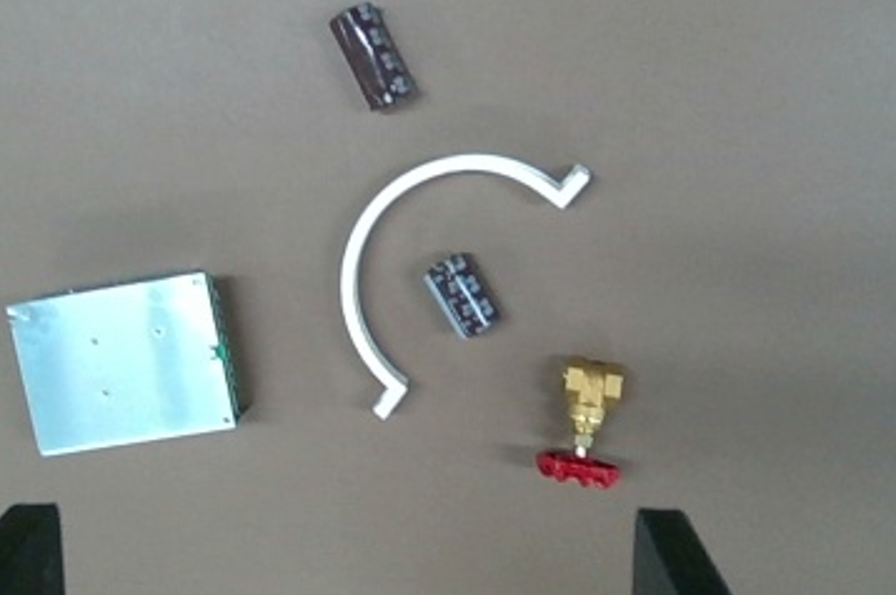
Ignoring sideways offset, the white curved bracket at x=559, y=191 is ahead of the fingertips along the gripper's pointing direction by 42.3 centimeters.
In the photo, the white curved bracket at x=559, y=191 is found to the right of the gripper.
